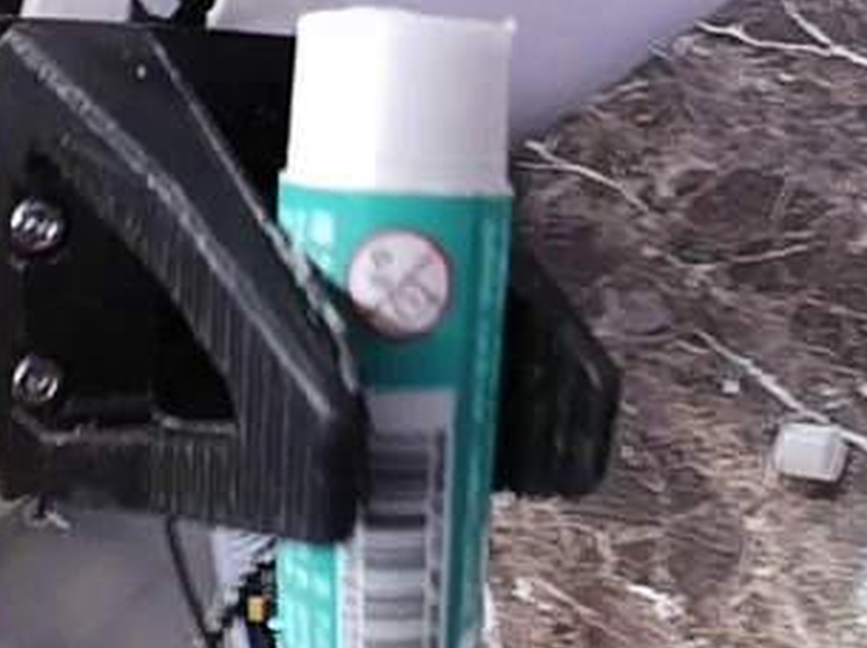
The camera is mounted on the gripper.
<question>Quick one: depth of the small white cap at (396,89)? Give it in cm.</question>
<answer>8.6 cm</answer>
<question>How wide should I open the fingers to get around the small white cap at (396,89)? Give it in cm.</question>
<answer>2.0 cm</answer>
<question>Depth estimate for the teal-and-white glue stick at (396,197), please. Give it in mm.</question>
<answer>86 mm</answer>
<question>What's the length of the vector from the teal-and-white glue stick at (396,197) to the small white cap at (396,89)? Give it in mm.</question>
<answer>10 mm</answer>
